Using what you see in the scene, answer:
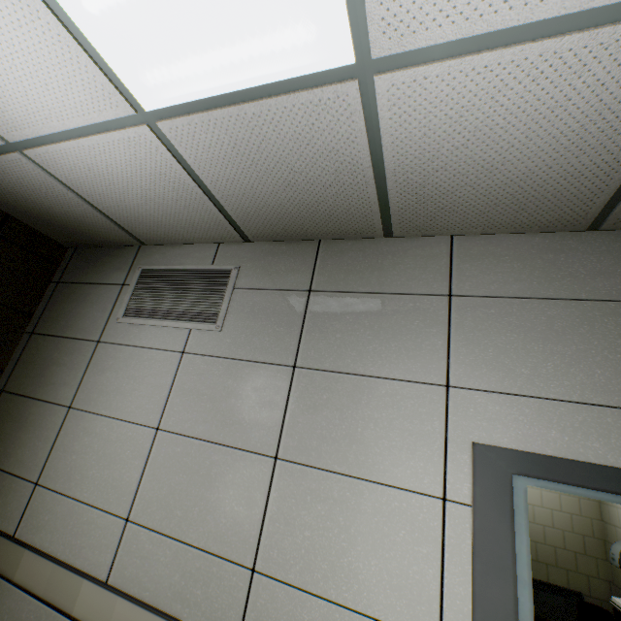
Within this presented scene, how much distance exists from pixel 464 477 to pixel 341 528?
598mm

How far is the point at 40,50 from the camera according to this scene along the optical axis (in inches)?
47.7

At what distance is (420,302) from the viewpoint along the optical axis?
1719 millimetres

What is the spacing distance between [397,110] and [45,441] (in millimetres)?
2902

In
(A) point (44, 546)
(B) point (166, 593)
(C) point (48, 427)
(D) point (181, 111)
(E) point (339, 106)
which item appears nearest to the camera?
(E) point (339, 106)

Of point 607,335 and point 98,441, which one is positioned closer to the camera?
point 607,335

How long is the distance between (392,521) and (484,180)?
1.58 m

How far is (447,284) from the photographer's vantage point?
5.61ft

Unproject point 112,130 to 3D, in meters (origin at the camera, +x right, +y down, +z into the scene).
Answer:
(-0.98, -0.89, 1.54)

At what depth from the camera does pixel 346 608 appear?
1.30m

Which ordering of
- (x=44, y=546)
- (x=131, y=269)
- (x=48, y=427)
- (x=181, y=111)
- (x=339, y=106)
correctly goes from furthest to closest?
(x=131, y=269) > (x=48, y=427) > (x=44, y=546) > (x=181, y=111) > (x=339, y=106)

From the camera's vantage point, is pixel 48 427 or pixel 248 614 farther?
pixel 48 427

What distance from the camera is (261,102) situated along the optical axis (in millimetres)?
1246

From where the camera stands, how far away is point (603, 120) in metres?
1.08

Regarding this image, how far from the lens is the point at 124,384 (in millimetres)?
2129

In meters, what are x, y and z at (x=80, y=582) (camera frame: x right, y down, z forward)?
(-1.22, 1.44, 1.65)

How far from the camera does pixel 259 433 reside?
171 centimetres

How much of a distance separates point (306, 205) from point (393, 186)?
1.63ft

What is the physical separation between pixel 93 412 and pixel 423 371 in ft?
7.08

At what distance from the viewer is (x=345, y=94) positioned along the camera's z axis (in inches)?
45.6

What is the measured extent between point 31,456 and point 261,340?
1.82 meters

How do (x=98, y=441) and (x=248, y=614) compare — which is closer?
(x=248, y=614)

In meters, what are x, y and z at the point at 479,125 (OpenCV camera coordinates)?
(0.64, -0.70, 1.18)
